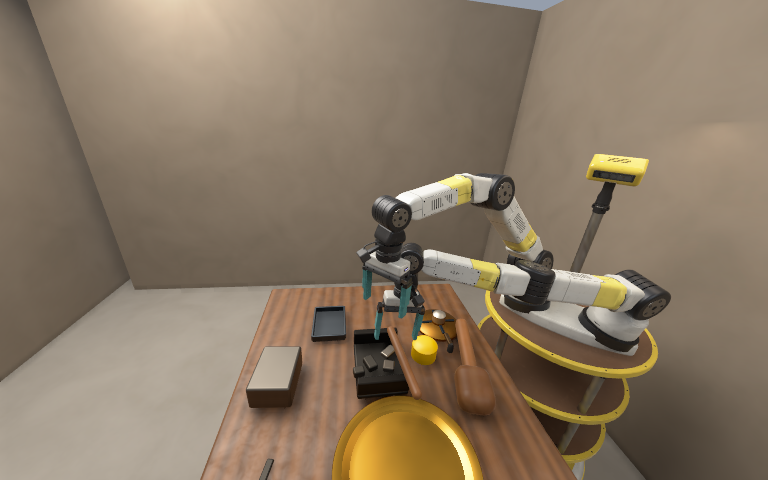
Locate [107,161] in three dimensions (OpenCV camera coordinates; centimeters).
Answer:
(-204.3, -58.0, 202.1)

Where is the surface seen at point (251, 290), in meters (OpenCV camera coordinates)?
(-1.242, 0.473, 2.564)

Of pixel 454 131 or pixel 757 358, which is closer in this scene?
pixel 757 358

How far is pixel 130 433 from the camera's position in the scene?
4.602 feet

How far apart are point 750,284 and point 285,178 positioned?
2.590m

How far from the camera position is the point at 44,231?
185.2 cm

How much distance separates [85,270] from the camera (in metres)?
2.150

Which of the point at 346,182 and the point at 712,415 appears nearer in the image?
the point at 712,415

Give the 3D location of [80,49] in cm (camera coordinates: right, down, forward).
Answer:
(-193.7, -121.6, 174.5)

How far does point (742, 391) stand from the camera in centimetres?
103.3

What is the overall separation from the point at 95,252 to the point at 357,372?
268.2 cm

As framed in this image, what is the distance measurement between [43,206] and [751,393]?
3.834 metres

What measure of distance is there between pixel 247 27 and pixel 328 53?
537mm

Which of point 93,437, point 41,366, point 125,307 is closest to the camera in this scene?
point 93,437

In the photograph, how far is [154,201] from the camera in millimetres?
2183

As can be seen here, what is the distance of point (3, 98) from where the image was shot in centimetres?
162.9

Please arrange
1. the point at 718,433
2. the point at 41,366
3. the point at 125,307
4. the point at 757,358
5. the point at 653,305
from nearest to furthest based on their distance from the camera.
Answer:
the point at 653,305
the point at 757,358
the point at 718,433
the point at 41,366
the point at 125,307

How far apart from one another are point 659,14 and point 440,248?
2.005 m

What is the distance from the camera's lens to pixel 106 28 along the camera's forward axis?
172.3cm

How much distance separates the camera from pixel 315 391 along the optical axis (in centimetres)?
83.9

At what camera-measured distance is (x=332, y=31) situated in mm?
1900

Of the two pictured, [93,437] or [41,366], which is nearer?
[93,437]

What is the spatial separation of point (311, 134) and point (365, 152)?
44.5cm
